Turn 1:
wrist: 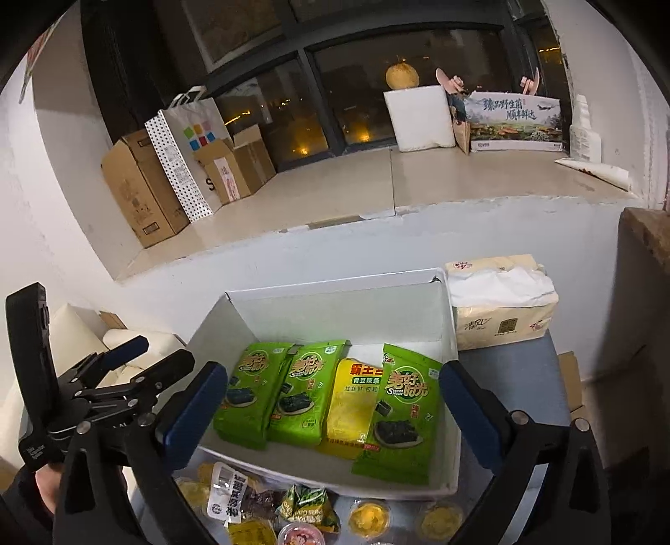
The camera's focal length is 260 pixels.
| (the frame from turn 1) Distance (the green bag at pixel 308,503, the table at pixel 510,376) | 260 millimeters |
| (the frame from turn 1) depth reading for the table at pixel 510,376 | 237 millimeters |
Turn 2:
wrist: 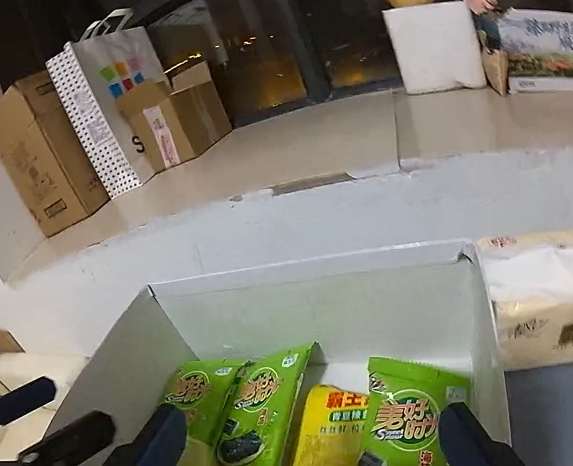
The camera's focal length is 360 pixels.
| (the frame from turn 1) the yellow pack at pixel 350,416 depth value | 258 millimeters |
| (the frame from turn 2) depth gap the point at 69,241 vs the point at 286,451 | 424 millimeters |
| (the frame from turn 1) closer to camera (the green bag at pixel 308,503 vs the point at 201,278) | The green bag at pixel 308,503 |
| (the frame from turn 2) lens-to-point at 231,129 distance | 925 millimeters |
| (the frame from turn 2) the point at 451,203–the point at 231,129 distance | 707 millimeters |
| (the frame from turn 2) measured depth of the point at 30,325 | 758 millimeters |
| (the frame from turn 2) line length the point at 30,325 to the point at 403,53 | 1074 millimeters |
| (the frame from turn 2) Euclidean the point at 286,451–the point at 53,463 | 176 millimeters |
